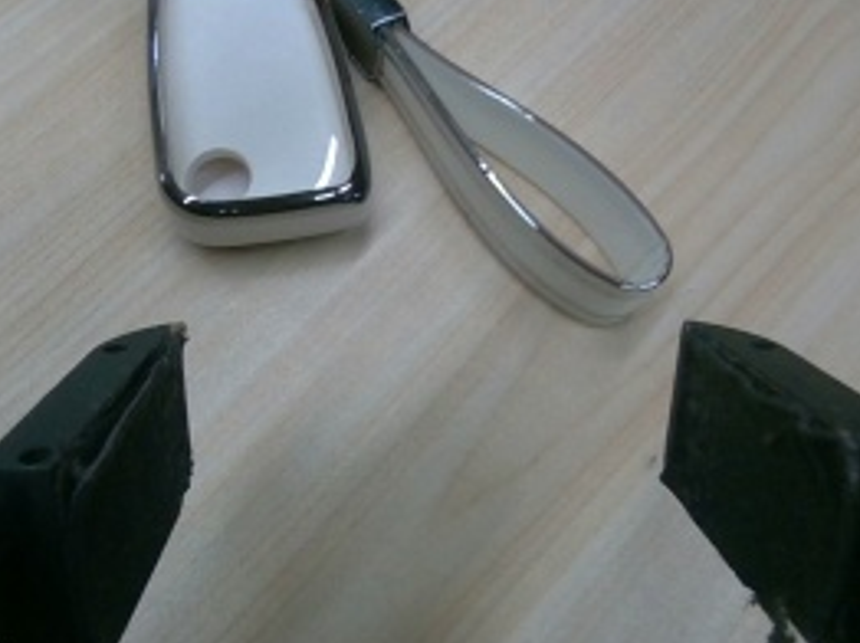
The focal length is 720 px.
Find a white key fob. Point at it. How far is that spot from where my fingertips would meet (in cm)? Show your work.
Where the fingertips would meet: at (435, 362), depth ≈ 11.4 cm
White key fob: at (254, 119), depth ≈ 13.7 cm
Ahead = object depth − fingertip depth = 13.7 − 11.4 = 2.3 cm
Right of the fingertips ≈ -3.3 cm
Down from the fingertips ≈ -4.5 cm
Distance = √(ahead² + right² + down²) = √(2.3² + (-3.3)² + (-4.5)²) = 6.0 cm
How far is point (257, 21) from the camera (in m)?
0.147
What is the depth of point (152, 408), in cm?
8.5
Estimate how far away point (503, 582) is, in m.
0.124
